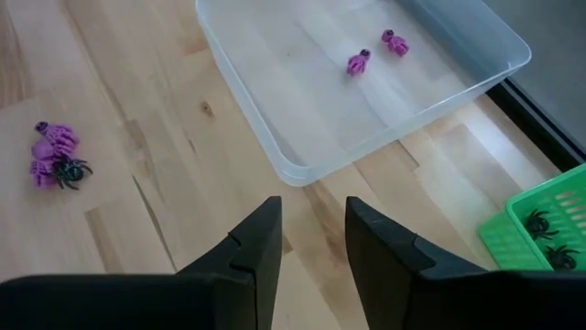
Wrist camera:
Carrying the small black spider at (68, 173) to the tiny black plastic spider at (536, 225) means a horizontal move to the right in the frame.
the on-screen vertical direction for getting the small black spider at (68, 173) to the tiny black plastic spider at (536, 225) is down
